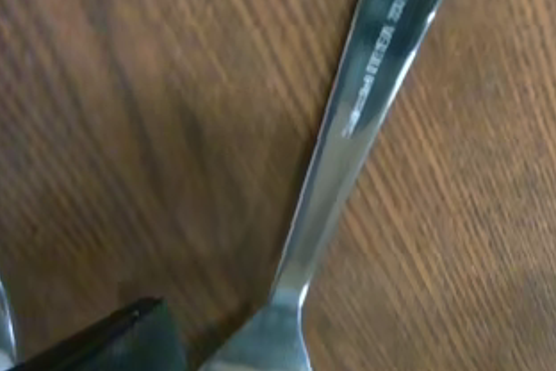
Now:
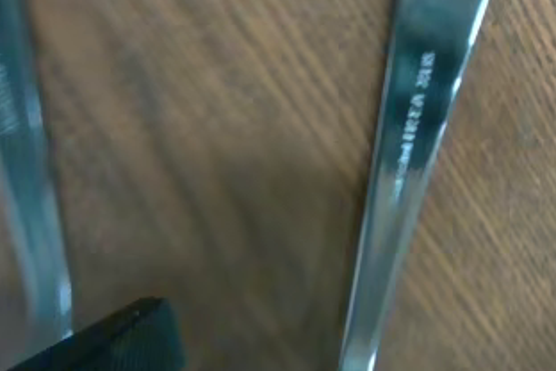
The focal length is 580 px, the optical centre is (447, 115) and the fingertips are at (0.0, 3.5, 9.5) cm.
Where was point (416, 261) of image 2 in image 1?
[360, 199]
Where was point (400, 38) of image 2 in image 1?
out of view
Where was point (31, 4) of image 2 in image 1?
out of view
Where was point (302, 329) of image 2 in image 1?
[235, 254]
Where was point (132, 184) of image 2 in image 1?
[69, 80]
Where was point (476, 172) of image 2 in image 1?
[434, 115]
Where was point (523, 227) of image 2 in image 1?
[471, 176]
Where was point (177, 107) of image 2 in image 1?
[129, 5]
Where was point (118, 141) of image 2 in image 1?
[58, 32]
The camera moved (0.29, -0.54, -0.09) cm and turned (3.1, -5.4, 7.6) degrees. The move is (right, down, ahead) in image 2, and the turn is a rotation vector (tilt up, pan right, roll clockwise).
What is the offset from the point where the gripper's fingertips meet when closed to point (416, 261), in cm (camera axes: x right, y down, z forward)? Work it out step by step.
Same point in image 1: (360, 199)
Lens distortion: small
With the camera's turn undone = (360, 199) rotated by (-3.1, 5.4, -7.6) degrees = (428, 238)
Parallax in y = 238 - 261 = -23 px
Pixels from centre = 238 - 115 = 123 px
Depth = (focal length · move down - pixels from centre · move ahead) / parallax = (580 · (-0.54) - 123 · (-0.09)) / (-23) = (-313.2 - (-11.07)) / (-23) = -302.13 / (-23) = 13.1 cm
Right of the camera = (x - centre x) · depth / focal length = (416 - 447) · 13.1 / 580 = -0.7 cm
Down from the camera = (y - centre y) · depth / focal length = (261 - 115) · 13.1 / 580 = 3.3 cm
Offset = (right, down, depth) - fingertips = (-0.7, 3.3, 13.1) - (0.0, 3.5, 9.5) = (-0.7, -0.2, 3.6) cm
Between the fingers? no
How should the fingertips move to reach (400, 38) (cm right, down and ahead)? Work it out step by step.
Same point in image 1: out of view, so can't triangulate
Depth by eye ≈ 10.6 cm
Right of the camera = (x - centre x) · depth / focal length = (400 - 447) · 10.6 / 580 = -0.9 cm
Down from the camera = (y - centre y) · depth / focal length = (38 - 115) · 10.6 / 580 = -1.4 cm
Offset = (right, down, depth) - fingertips = (-0.9, -1.4, 10.6) - (0.0, 3.5, 9.5) = (-0.9, -4.9, 1.1) cm
Between the fingers? no
